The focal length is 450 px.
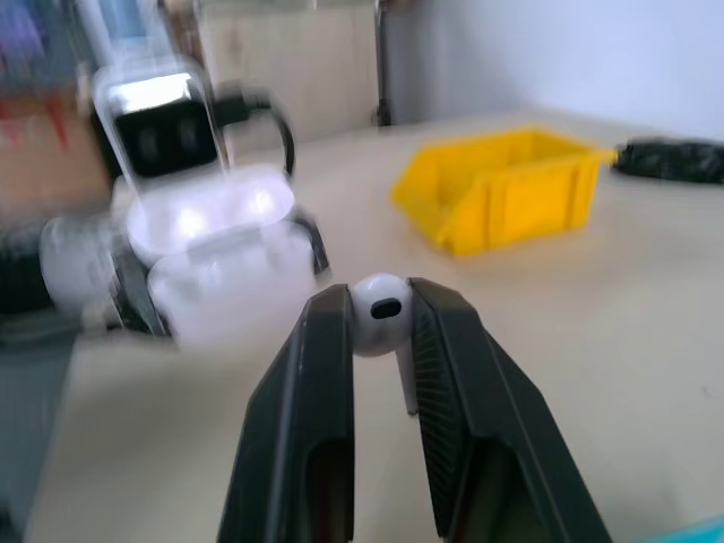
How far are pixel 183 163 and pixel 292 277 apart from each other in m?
0.09

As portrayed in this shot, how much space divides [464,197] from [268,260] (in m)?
0.28

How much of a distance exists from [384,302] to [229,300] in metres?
0.07

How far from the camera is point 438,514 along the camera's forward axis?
0.07m

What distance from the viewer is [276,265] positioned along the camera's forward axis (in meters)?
0.14

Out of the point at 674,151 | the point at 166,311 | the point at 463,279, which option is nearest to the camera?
the point at 166,311

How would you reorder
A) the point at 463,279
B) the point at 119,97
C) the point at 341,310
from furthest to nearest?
1. the point at 463,279
2. the point at 119,97
3. the point at 341,310

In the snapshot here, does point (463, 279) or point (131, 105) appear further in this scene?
point (463, 279)

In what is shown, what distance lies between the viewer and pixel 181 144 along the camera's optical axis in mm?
194

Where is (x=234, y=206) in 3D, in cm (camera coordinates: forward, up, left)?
(14.3, 2.0, 3.8)

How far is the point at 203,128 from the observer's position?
0.20 m

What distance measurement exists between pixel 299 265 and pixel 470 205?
274 mm

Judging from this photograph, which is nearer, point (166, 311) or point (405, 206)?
point (166, 311)

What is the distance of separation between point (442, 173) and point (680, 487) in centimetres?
35.6

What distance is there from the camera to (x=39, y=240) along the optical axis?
26.8 cm

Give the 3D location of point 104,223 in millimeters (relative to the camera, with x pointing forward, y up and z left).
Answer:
(280, 29, 156)

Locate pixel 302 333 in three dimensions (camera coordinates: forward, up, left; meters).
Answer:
(0.072, -0.010, 0.008)

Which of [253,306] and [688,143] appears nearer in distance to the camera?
[253,306]

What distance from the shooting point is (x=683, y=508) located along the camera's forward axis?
19.0cm

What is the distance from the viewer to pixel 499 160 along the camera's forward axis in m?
0.50

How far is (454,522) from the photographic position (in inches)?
2.58

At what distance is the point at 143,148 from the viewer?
0.615ft
